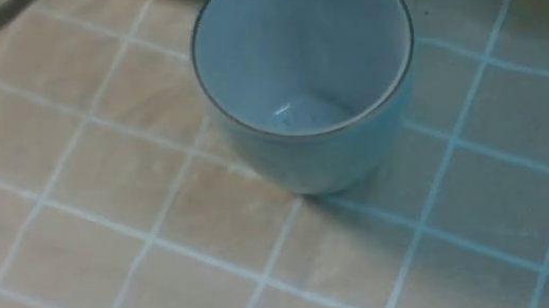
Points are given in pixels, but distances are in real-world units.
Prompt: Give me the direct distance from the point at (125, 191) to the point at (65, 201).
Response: 2.3 centimeters

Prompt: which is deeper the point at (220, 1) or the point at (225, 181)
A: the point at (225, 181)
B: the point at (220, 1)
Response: A

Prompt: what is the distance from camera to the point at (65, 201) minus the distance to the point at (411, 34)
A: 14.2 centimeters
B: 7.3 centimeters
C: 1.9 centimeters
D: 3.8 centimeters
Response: B

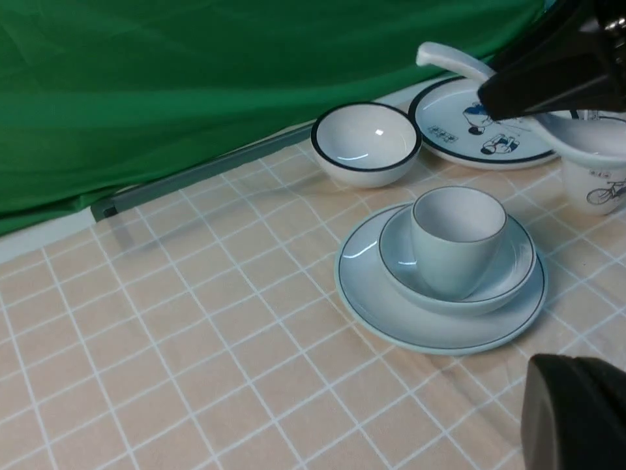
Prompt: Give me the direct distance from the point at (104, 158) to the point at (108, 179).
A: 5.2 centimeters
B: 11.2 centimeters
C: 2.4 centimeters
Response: C

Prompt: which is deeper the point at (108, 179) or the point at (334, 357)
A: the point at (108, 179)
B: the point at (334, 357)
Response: A

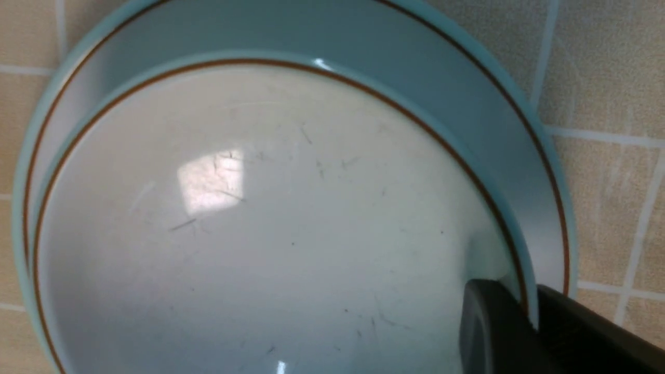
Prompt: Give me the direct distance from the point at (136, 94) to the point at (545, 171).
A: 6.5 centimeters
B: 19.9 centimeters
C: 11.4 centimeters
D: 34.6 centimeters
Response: C

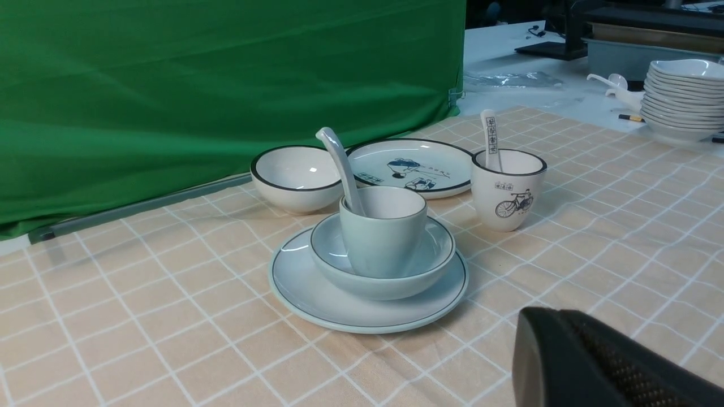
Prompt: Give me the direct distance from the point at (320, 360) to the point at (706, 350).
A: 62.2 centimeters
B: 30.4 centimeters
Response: B

